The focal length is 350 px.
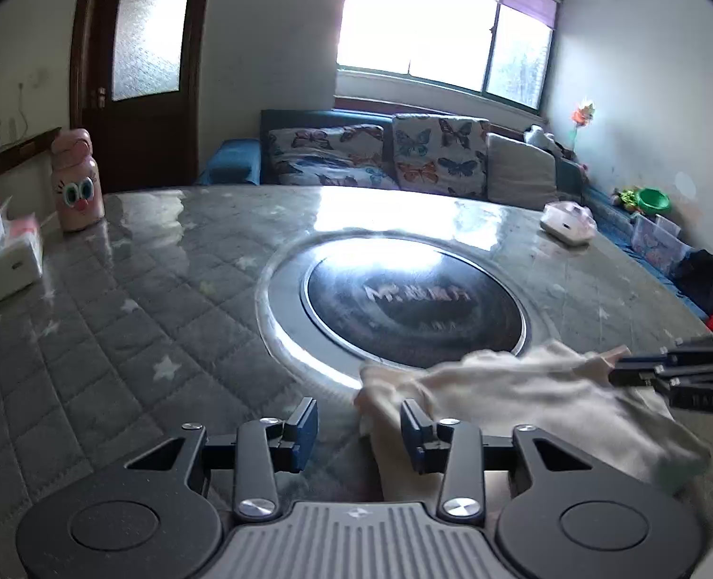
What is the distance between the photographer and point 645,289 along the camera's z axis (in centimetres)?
48.0

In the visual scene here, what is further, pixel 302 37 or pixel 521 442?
pixel 302 37

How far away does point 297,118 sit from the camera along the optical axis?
173.5 cm

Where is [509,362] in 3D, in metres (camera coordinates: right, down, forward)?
(0.115, 0.053, 0.243)

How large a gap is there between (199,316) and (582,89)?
3.333m

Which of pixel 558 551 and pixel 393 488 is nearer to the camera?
pixel 558 551

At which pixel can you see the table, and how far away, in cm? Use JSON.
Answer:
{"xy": [120, 329], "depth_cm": 25.0}

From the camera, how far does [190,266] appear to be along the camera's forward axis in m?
0.345

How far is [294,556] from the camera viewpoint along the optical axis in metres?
0.043

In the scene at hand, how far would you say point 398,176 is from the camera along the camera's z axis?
73.21 inches

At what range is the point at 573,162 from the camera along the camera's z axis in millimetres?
2259

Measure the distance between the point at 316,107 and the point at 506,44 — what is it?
6.654 feet

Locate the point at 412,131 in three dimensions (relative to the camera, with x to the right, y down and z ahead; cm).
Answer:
(30.5, -88.4, 180.1)

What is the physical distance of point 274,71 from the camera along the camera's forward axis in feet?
5.438

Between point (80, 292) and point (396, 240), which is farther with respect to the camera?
point (396, 240)

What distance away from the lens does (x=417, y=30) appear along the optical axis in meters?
2.244

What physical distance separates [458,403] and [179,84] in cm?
231.3

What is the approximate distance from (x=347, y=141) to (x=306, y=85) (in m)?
0.448
